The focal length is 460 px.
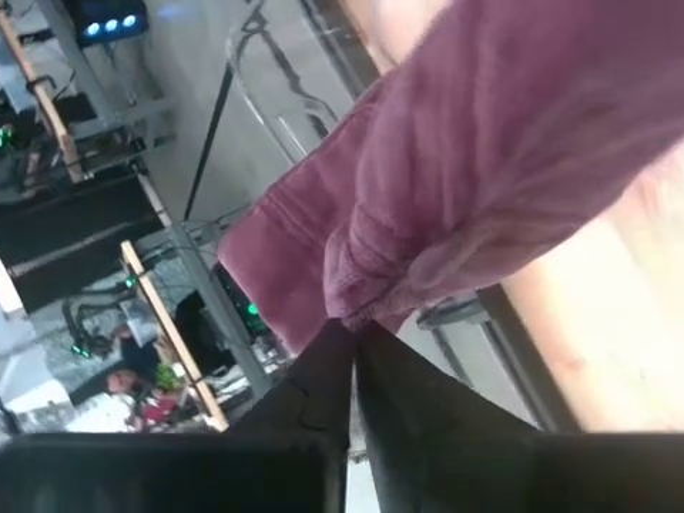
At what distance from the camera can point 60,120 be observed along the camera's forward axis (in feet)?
9.407

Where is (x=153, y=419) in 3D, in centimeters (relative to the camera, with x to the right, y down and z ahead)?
(-121.7, 104.9, 287.2)

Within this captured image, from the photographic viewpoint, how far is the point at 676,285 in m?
0.243

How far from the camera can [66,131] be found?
289.6 centimetres

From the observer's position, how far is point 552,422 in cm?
35.6

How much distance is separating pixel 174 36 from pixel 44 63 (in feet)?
3.448

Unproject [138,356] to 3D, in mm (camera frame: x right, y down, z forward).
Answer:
(-1405, 694, 3086)

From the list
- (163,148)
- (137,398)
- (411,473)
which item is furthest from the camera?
(163,148)

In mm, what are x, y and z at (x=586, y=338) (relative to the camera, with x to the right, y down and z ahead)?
(154, 52, 301)

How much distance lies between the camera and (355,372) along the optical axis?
0.307 feet

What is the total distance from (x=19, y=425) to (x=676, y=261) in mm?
3674

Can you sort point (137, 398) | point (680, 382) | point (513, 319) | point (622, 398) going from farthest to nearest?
point (137, 398), point (513, 319), point (622, 398), point (680, 382)

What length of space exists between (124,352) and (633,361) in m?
3.312

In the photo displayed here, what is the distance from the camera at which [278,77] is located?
0.991 ft

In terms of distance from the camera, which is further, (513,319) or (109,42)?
(109,42)

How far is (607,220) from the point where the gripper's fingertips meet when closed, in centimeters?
20.7

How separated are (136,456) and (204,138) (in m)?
3.363

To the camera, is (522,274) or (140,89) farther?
(140,89)

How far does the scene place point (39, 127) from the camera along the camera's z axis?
3117mm

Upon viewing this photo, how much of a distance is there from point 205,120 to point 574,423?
9.917 feet

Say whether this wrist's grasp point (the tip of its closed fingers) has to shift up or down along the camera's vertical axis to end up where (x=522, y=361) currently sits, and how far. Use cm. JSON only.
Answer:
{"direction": "down", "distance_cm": 5.8}

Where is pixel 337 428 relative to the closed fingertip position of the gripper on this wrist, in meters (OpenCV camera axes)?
(-0.004, 0.002, -0.050)

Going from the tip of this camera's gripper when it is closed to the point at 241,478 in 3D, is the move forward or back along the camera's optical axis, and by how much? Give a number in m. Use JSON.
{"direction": "back", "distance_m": 0.074}

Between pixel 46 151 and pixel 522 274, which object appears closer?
pixel 522 274

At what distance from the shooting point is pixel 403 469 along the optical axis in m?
0.070

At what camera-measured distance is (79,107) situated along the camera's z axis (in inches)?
121.73
